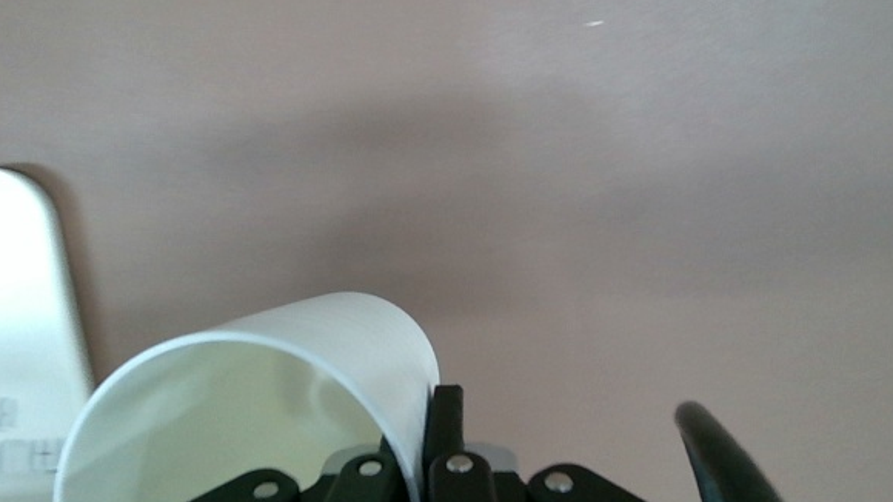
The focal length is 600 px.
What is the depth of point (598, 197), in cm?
32.4
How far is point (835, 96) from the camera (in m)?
0.30
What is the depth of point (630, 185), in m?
0.32
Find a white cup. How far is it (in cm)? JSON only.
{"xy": [280, 388], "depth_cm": 19.5}
